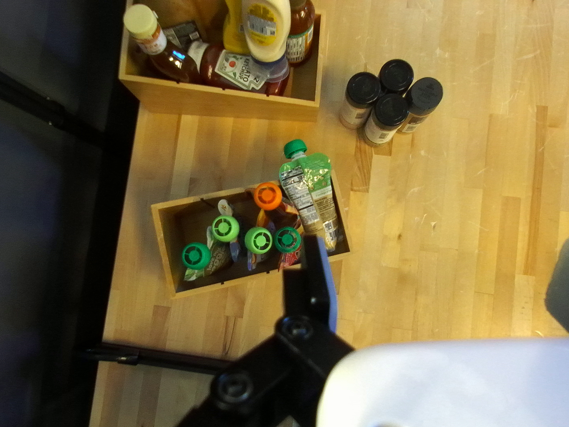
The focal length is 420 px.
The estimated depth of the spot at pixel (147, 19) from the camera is 47.3 cm.
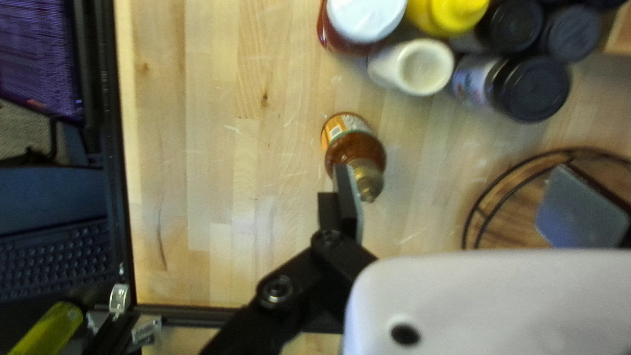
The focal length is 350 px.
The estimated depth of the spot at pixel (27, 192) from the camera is 64.5 cm.
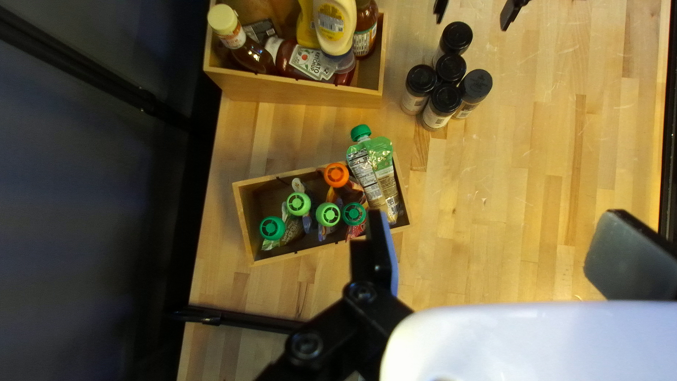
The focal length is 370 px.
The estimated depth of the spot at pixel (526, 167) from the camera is 63.0 cm.
